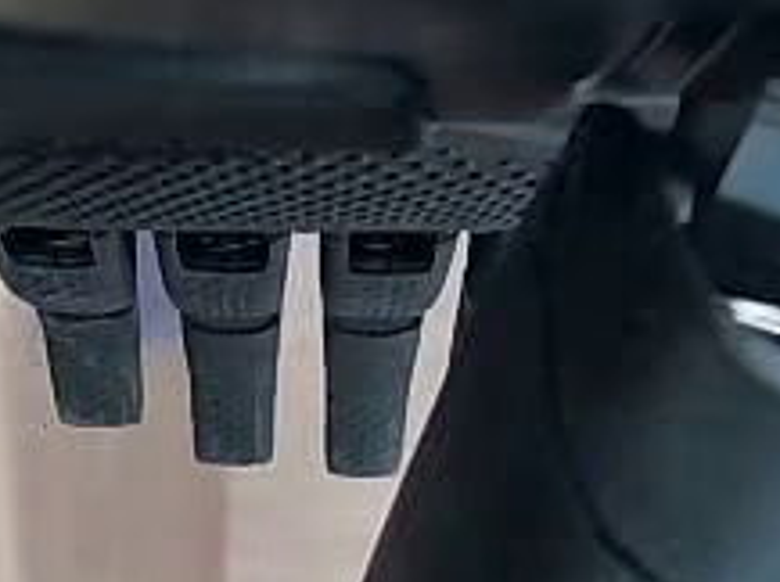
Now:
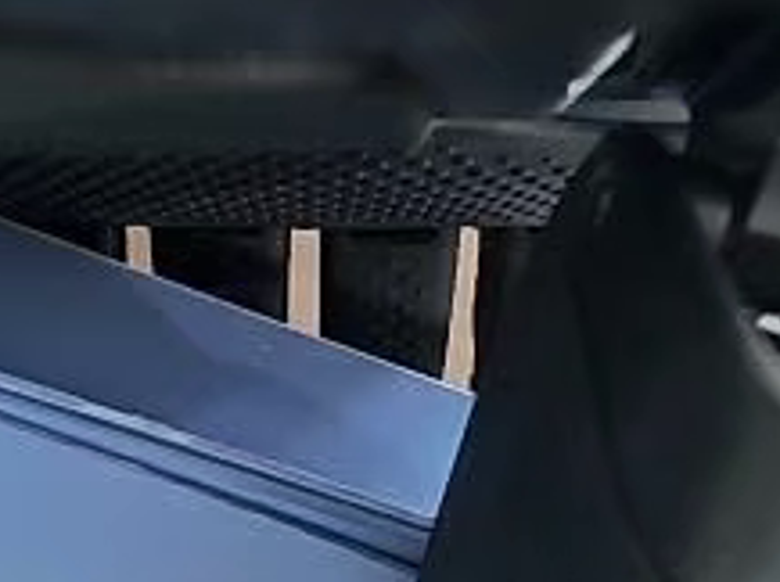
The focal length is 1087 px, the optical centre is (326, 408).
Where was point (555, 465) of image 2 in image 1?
on the gripper
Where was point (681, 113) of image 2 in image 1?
on the gripper
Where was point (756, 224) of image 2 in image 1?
on the gripper
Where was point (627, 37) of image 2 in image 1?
on the gripper
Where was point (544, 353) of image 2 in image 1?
on the gripper
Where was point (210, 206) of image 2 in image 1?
on the gripper
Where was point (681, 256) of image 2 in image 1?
on the gripper
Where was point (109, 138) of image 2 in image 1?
on the gripper
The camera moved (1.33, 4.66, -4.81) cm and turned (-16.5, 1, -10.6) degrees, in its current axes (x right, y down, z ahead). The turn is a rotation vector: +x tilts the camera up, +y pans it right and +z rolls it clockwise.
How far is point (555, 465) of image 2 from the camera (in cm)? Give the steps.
In image 1: it moves with the camera, so can't triangulate
Depth by eye ≈ 6.5 cm
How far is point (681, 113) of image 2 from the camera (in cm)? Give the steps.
In image 1: it moves with the camera, so can't triangulate
Depth by eye ≈ 6.1 cm
